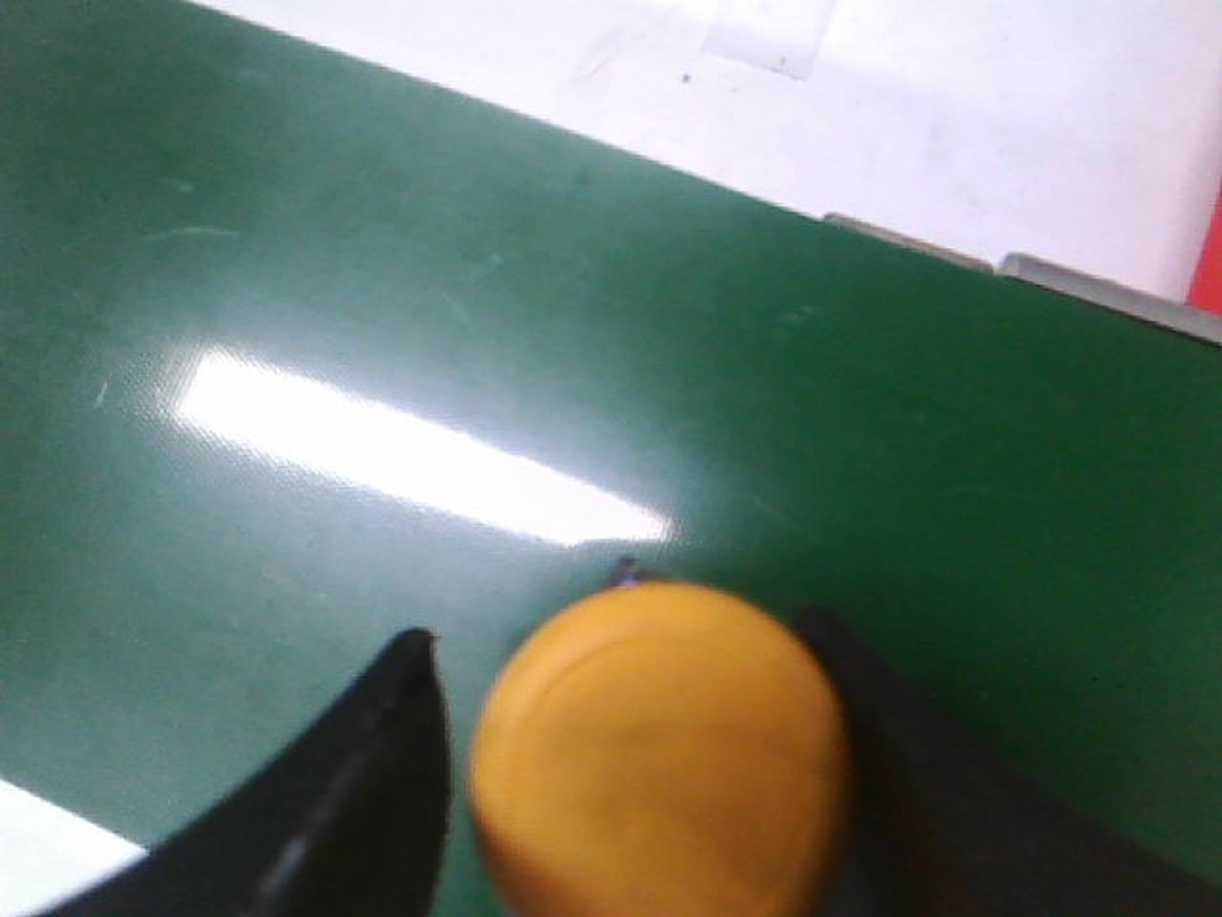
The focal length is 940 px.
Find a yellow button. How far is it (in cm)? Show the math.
Location: (659, 755)
Opposite edges: (474, 749), (846, 749)
Size in the image = 846 − 474 = 372 px
True size ≈ 3.8 cm
Depth = focal length × true size / size in the image = 940 × 3.8 / 372 = 9.6 cm
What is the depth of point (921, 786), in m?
0.077
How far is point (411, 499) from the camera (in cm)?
17.2
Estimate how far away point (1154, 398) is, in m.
0.167
